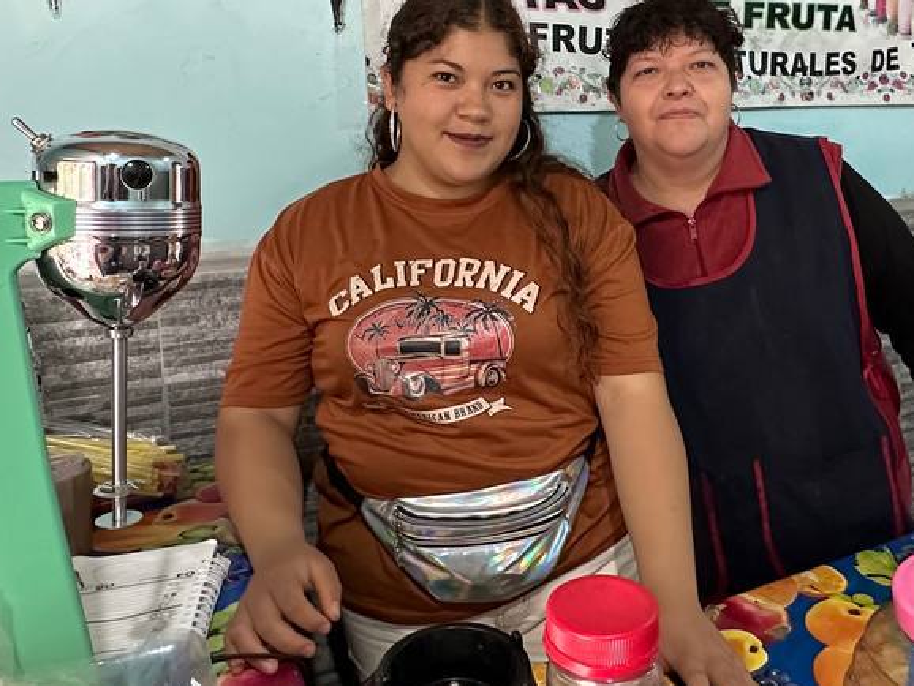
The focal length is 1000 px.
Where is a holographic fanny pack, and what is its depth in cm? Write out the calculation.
Location: (478, 531)
Edge pixels: (378, 541), (573, 523)
Size in the image = √((573 − 378)² + (541 − 523)²) = 196 px
True size ≈ 24.7 cm
Distance from the camera = focal length × true size / size in the image = 1000 × 24.7 / 196 = 126.0 cm
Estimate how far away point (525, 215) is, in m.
1.350
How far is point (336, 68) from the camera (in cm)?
168.1
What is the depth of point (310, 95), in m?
1.669
